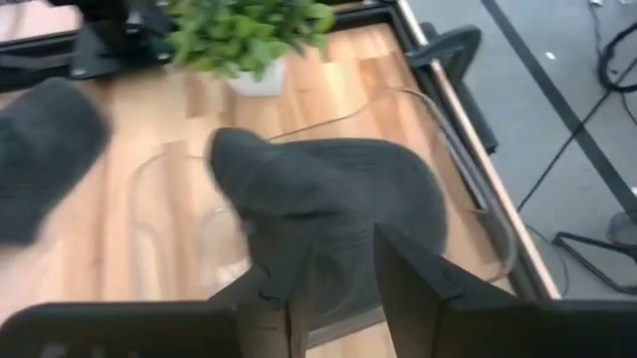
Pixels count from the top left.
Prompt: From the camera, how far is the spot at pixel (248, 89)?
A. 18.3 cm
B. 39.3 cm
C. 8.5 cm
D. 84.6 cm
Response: B. 39.3 cm

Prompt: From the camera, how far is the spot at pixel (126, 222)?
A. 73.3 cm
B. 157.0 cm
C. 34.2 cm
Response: C. 34.2 cm

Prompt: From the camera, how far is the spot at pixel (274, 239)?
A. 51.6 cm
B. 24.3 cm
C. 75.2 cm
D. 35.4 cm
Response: B. 24.3 cm

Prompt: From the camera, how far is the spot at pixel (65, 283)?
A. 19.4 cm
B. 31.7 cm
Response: B. 31.7 cm

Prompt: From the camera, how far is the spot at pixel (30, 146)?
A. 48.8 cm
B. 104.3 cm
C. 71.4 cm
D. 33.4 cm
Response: D. 33.4 cm

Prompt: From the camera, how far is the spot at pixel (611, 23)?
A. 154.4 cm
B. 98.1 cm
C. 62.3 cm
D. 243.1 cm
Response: A. 154.4 cm

